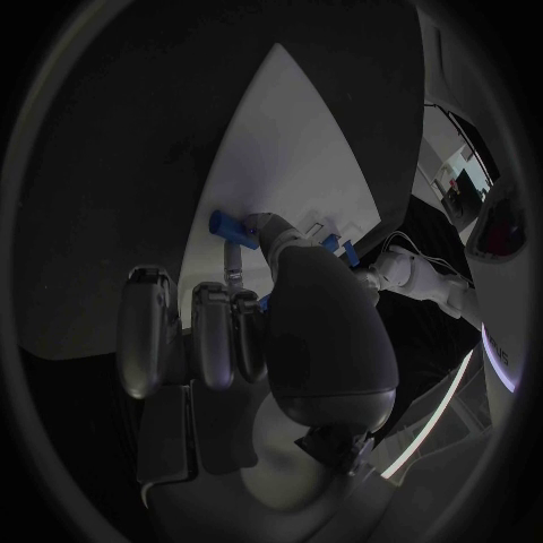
- Pixel [172, 165]: less than 4cm from camera?
a) Yes
b) No
- b
- Pixel [182, 257]: less than 7.4cm from camera?
a) Yes
b) No
- b
- Pixel [187, 198]: less than 20cm from camera?
a) Yes
b) No
- a
- Pixel [255, 163]: less than 4.3cm from camera?
a) Yes
b) No
- b
